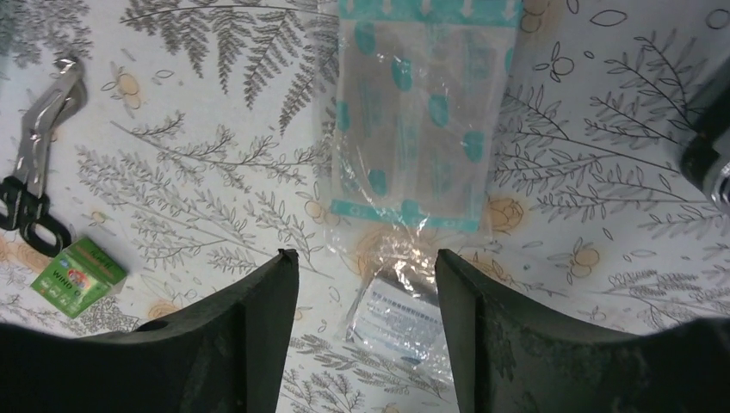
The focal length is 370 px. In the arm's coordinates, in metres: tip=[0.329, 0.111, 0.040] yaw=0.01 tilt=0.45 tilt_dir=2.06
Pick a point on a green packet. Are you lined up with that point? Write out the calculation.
Green packet: at (82, 274)
Going straight down, the gripper lands at: (376, 230)
Error right in the picture ≈ -0.184 m
Error up in the picture ≈ -0.053 m
Picture right, in the arm's axes = (cos(yaw), sin(yaw)) = (cos(0.01), sin(0.01)) = (1.000, 0.010)
Picture up, in the arm's axes = (-sin(yaw), cos(yaw)) = (-0.010, 1.000)
Move = error right · picture right + error up · picture up = -0.184 · (1.000, 0.010) + (-0.053) · (-0.010, 1.000) = (-0.183, -0.055) m
New position = tip + move = (0.329, 0.111) + (-0.183, -0.055) = (0.146, 0.056) m
Length of the move = √((-0.183)² + (-0.055)²) = 0.191 m
Lined up (within 0.02 m)? 0.191 ≥ 0.02, so no
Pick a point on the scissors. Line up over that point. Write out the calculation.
Scissors: at (23, 198)
Going straight down, the gripper lands at: (376, 230)
Error right in the picture ≈ -0.218 m
Error up in the picture ≈ -0.010 m (measured in the arm's xy plane; from this camera angle, the point appears above the landing spot)
Picture right, in the arm's axes = (cos(yaw), sin(yaw)) = (cos(0.01), sin(0.01)) = (1.000, 0.010)
Picture up, in the arm's axes = (-sin(yaw), cos(yaw)) = (-0.010, 1.000)
Move = error right · picture right + error up · picture up = -0.218 · (1.000, 0.010) + (-0.010) · (-0.010, 1.000) = (-0.218, -0.012) m
New position = tip + move = (0.329, 0.111) + (-0.218, -0.012) = (0.111, 0.099) m
Length of the move = √((-0.218)² + (-0.012)²) = 0.218 m
Already lined up (within 0.02 m)? 0.218 ≥ 0.02, so no
